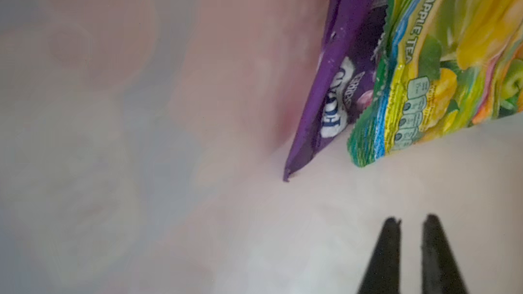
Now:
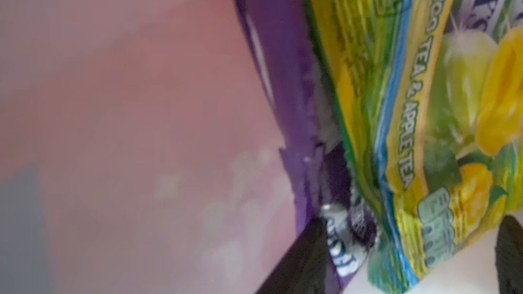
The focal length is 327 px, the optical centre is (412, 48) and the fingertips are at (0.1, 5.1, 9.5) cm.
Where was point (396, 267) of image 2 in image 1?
[370, 135]
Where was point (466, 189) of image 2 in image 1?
[440, 87]
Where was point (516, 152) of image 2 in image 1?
[475, 77]
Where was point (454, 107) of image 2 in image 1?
[456, 14]
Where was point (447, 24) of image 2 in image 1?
out of view
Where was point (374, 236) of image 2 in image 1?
[359, 108]
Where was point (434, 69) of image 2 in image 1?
out of view
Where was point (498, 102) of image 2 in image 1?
[483, 23]
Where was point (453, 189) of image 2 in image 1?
[432, 82]
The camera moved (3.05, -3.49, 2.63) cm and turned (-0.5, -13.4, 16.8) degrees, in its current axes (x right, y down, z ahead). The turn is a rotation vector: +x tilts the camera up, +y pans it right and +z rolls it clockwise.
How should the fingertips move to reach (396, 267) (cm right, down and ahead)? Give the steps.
In image 1: (370, 135)
Lens distortion: small
Without the rotation = (370, 135) rotated by (0.5, 13.4, -16.8) degrees = (472, 130)
Shift in y = 130 − 267 = -137 px
Pixels from centre = 130 − 48 = 82 px
Depth = (focal length × move down − pixels from centre × move ahead) / shift = (327 × (-3.49) − 82 × 2.63) / (-137) = (-1141.23 − 215.66) / (-137) = -1356.89 / (-137) = 9.9 cm
Right of the camera ≈ -0.5 cm
Down from the camera ≈ 6.2 cm
From the fingertips = (right, down, depth) − fingertips = (-0.5, 6.2, 9.9) − (0.1, 5.1, 9.5) = (-0.6, 1.1, 0.4) cm
Between the fingers? maybe
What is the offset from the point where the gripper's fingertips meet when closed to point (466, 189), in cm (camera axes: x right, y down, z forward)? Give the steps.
In image 1: (440, 87)
Lens distortion: small
Without the rotation = (440, 87) rotated by (0.5, 13.4, -16.8) degrees = (529, 64)
Shift in y = 64 − 189 = -125 px
Pixels from centre = 64 − 48 = 16 px
Depth = (focal length × move down − pixels from centre × move ahead) / shift = (327 × (-3.49) − 16 × 2.63) / (-125) = (-1141.23 − 42.08) / (-125) = -1183.31 / (-125) = 9.5 cm
Right of the camera ≈ 1.6 cm
Down from the camera ≈ 3.8 cm
From the fingertips = (right, down, depth) − fingertips = (1.6, 3.8, 9.5) − (0.1, 5.1, 9.5) = (1.5, -1.3, 0.0) cm
Between the fingers? maybe
